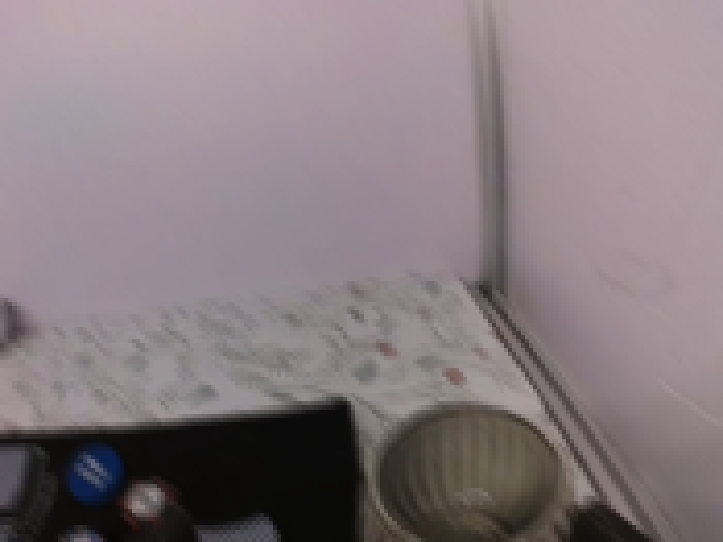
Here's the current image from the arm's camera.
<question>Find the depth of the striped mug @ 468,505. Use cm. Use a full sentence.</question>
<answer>The estimated depth of the striped mug @ 468,505 from the camera is 21.9 centimeters.</answer>
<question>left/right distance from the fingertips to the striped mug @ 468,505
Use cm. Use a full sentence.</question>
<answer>The lateral shift required before the jaws line up with the striped mug @ 468,505 is 4.7 centimeters right.</answer>
